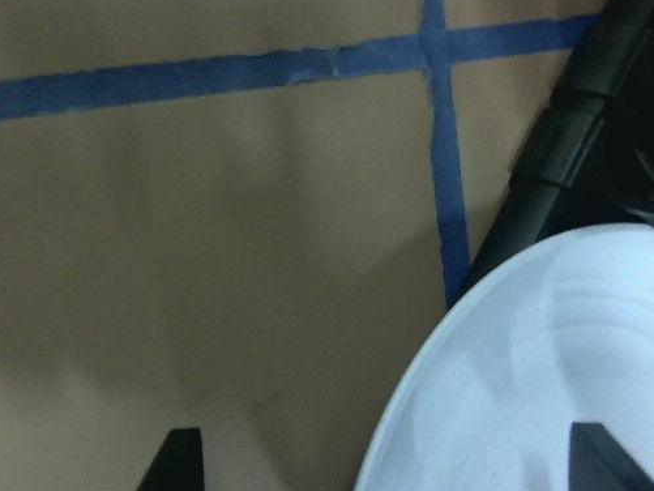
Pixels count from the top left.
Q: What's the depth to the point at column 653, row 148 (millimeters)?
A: Approx. 171 mm.
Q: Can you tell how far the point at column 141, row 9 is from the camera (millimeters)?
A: Approx. 151 mm.
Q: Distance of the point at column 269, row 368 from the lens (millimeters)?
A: Approx. 179 mm.
